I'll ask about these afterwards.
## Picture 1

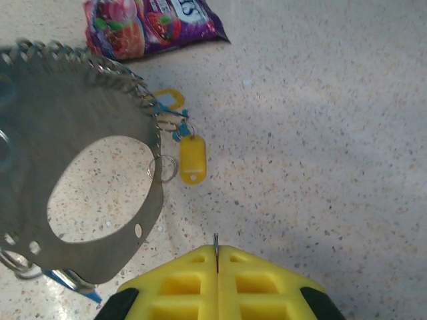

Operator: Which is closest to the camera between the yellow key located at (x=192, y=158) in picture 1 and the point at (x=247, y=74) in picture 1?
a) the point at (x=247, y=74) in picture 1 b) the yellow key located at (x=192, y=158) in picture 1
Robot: b)
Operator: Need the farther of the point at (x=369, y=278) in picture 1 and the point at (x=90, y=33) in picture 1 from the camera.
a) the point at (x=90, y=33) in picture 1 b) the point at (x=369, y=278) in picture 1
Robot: a)
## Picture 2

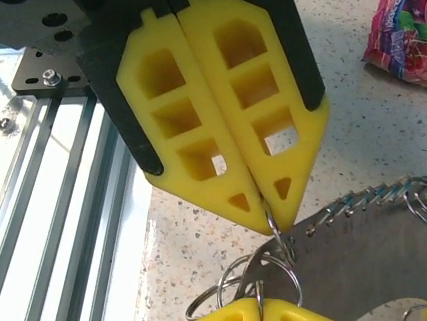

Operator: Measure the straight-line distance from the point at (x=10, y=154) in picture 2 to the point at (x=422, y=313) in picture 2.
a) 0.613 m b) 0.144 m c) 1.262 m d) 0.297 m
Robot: d)
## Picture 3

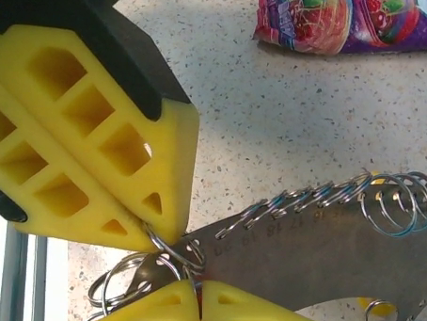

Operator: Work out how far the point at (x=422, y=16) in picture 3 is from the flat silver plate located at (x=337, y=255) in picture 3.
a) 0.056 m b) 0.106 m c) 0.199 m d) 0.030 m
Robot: c)
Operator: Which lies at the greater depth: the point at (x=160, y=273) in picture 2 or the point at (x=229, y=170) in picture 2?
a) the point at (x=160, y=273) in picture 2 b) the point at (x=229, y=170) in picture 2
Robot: a)
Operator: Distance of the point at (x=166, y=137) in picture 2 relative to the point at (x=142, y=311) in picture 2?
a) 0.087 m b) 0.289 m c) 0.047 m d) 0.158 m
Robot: d)
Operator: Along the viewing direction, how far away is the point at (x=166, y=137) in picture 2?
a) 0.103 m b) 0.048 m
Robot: a)
